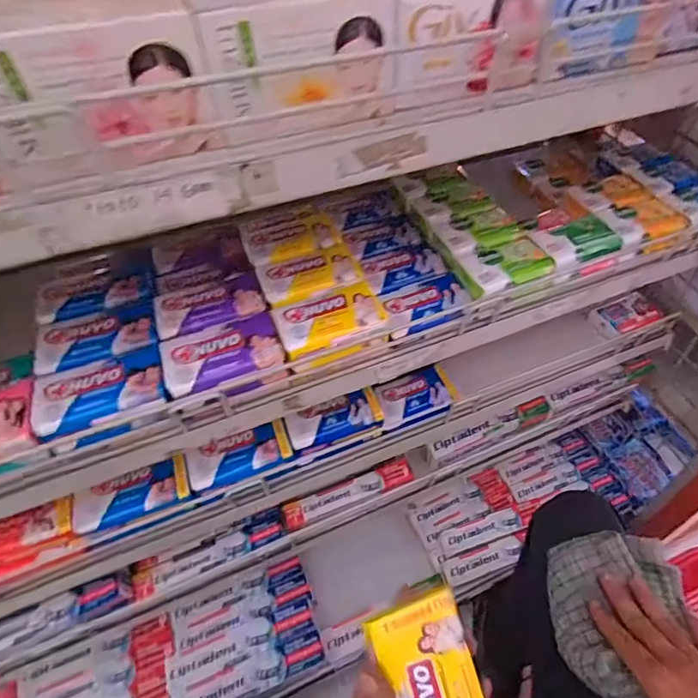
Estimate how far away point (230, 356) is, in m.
0.36
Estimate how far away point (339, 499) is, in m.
0.61
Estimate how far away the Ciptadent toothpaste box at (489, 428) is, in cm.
68.4
